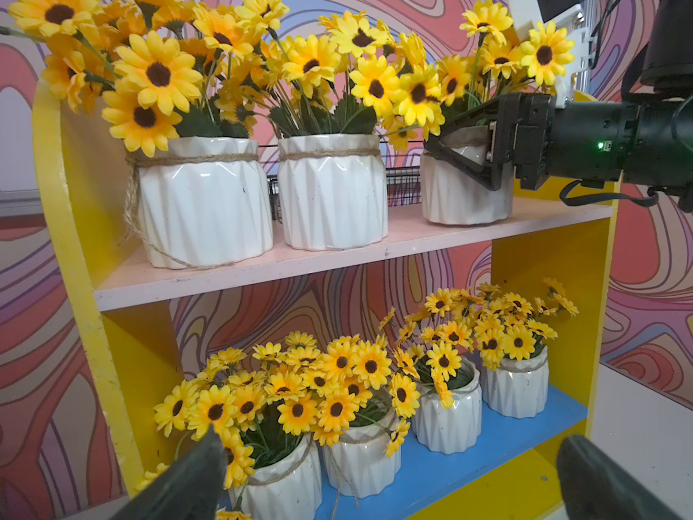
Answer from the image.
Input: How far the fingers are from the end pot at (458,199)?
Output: approx. 24.8 cm
